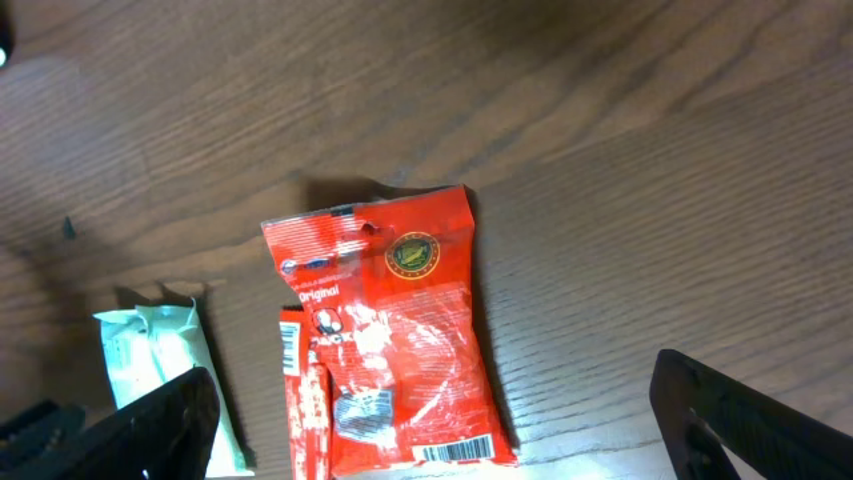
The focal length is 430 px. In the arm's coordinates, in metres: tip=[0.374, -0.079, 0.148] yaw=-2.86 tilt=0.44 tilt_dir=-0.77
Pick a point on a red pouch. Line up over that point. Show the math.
Red pouch: pixel (307, 374)
Spot straight below the gripper: (486, 286)
Gap right in the image: about -0.110 m
Gap up in the image: about -0.058 m
Image right, in the arm's axes = (cos(yaw), sin(yaw)) = (cos(-2.86), sin(-2.86)) = (-0.961, -0.278)
Image up, in the arm's axes = (-sin(yaw), cos(yaw)) = (0.278, -0.961)
Move = gap right * image right + gap up * image up = -0.110 * (-0.961, -0.278) + (-0.058) * (0.278, -0.961) = (0.090, 0.086) m
Goal = tip + move = (0.374, -0.079) + (0.090, 0.086) = (0.464, 0.007) m
Distance to move = sqrt(0.090^2 + 0.086^2) = 0.124 m
Already lined up (within 0.02 m)? 0.124 >= 0.02, so no
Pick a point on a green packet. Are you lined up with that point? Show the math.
Green packet: pixel (152, 335)
Spot straight below the gripper: (486, 286)
Gap right in the image: about -0.212 m
Gap up in the image: about -0.037 m
Image right, in the arm's axes = (cos(yaw), sin(yaw)) = (cos(-2.86), sin(-2.86)) = (-0.961, -0.278)
Image up, in the arm's axes = (-sin(yaw), cos(yaw)) = (0.278, -0.961)
Move = gap right * image right + gap up * image up = -0.212 * (-0.961, -0.278) + (-0.037) * (0.278, -0.961) = (0.193, 0.094) m
Goal = tip + move = (0.374, -0.079) + (0.193, 0.094) = (0.567, 0.015) m
Distance to move = sqrt(0.193^2 + 0.094^2) = 0.215 m
Lined up (within 0.02 m)? 0.215 >= 0.02, so no
